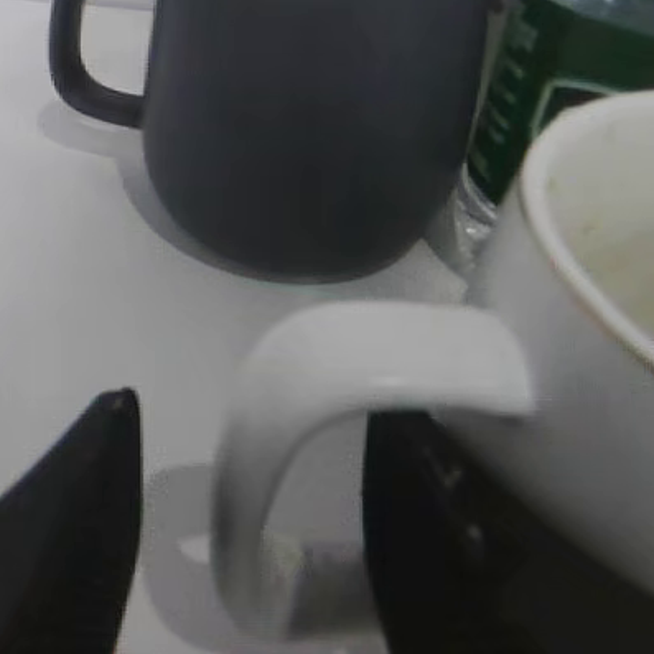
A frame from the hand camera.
Reaching the dark grey mug means the fingers travel 1.3cm right, 3.6cm up and 8.0cm forward.
Before approaching the cup at pixel 593,374, the arm must first move 3.3cm right and 3.4cm up.
The handle at pixel 96,101 lies to the gripper's left.
To be level with the handle at pixel 96,101, the gripper must still advance 14.1cm.
By my estimate, the cup at pixel 593,374 is 8.0cm from the camera.
